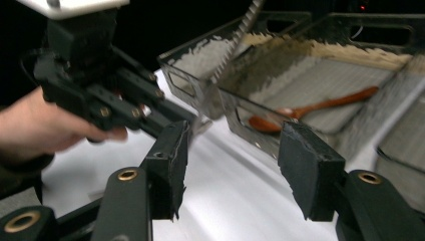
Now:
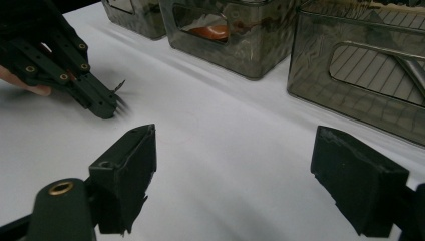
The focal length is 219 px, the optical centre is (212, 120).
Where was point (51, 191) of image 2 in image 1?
on the gripper
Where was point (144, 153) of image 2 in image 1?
on the gripper
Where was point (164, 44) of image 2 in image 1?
[224, 127]
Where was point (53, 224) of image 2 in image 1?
on the gripper
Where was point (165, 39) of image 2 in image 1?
[225, 121]
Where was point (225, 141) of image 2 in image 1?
out of view
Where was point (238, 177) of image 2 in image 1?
out of view
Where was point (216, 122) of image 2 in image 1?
out of view
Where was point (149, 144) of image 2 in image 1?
on the gripper
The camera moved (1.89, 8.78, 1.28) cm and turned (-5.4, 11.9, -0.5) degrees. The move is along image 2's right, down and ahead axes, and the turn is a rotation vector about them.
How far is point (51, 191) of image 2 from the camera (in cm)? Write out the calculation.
Match in image 1: it moves with the camera, so can't triangulate
Depth by eye ≈ 5.8 cm
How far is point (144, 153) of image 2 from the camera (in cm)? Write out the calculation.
Match in image 1: it moves with the camera, so can't triangulate
Depth by eye ≈ 8.2 cm
